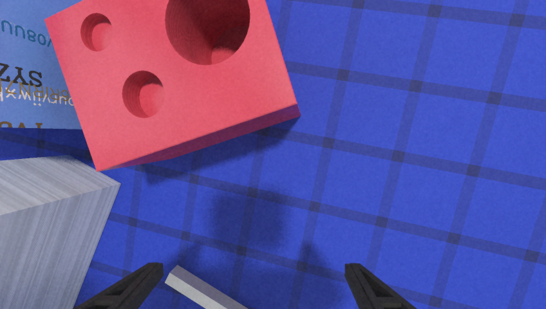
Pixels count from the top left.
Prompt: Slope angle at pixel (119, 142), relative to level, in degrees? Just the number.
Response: 0

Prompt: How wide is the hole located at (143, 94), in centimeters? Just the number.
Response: 2.2

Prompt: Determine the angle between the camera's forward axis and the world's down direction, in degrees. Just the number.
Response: 10

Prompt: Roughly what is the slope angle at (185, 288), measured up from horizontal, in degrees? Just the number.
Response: 0

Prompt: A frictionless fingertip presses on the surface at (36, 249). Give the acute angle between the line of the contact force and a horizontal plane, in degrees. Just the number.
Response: 0

